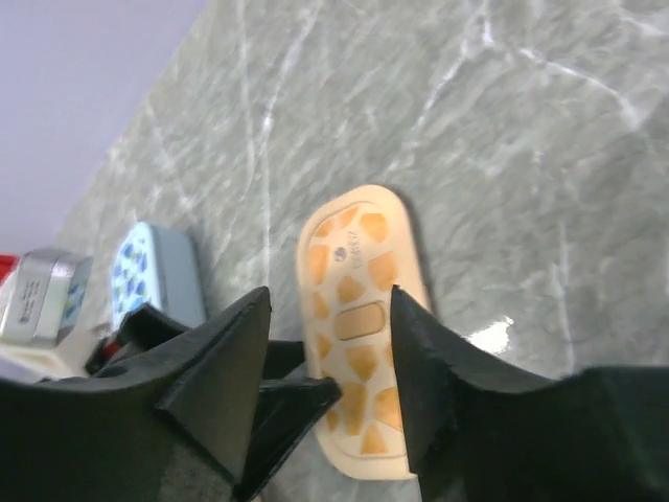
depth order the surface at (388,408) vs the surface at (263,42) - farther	the surface at (263,42)
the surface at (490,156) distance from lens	245 mm
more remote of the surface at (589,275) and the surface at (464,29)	the surface at (464,29)
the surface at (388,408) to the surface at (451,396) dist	200 mm
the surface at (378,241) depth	274 mm
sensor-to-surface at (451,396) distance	61 mm
